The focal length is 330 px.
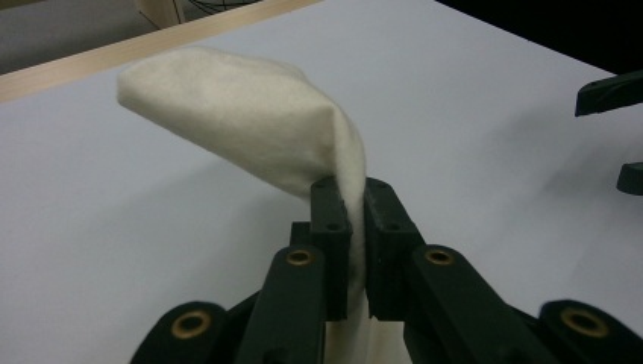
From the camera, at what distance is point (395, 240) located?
77 millimetres

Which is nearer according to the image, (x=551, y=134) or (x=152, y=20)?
(x=551, y=134)

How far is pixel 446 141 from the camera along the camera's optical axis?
0.299 m

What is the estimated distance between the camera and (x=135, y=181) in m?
0.256

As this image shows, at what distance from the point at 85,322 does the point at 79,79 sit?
26.8 cm

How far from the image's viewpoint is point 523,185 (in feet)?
0.879

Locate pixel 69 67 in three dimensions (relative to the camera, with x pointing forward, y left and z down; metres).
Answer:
(0.387, 0.299, -0.137)

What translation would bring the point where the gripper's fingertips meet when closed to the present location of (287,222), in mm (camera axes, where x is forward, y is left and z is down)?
(123, 34, 21)

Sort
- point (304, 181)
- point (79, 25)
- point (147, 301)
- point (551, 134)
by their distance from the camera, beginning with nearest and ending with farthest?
point (304, 181), point (147, 301), point (551, 134), point (79, 25)

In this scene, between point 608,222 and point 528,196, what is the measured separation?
2.27 inches

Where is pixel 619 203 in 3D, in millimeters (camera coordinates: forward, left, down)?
(259, -236, 17)

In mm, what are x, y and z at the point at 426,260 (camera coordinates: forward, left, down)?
(69, -22, 16)

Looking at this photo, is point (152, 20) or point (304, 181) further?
point (152, 20)

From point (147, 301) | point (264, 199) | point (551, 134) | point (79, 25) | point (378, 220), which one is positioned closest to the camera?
point (378, 220)

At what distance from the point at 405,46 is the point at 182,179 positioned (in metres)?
0.310

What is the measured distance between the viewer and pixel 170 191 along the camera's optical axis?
0.822ft

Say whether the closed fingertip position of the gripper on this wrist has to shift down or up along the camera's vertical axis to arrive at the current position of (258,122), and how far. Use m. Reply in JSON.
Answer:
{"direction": "up", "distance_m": 0.027}

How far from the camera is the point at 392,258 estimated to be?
7.8 cm

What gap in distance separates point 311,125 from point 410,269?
0.057 metres

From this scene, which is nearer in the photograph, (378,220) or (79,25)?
(378,220)

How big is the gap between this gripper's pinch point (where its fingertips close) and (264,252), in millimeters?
124

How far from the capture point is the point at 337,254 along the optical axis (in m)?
0.078

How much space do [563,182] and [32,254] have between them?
397 mm

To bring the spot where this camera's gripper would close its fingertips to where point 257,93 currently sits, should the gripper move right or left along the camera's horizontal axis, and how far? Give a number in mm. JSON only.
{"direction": "left", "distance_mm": 30}

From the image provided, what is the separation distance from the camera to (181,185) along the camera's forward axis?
0.255 m

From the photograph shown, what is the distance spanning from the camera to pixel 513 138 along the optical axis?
0.305 m

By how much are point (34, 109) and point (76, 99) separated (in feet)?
0.116
